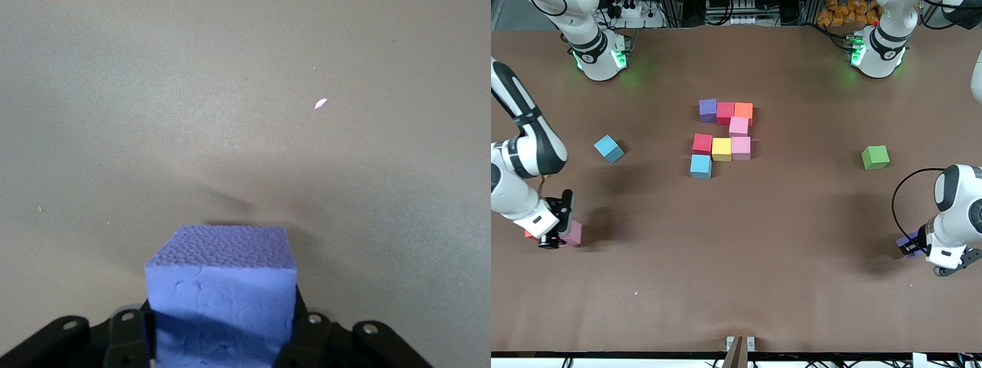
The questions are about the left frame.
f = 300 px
The z-distance from the camera to the purple block at pixel (221, 295) is 11 centimetres.
The purple block at pixel (221, 295) and point (175, 317) sit about 2 centimetres from each other.
Going straight from point (43, 256) to point (211, 94) covers 17 centimetres.
Point (211, 94) has a depth from the camera of 19 centimetres.
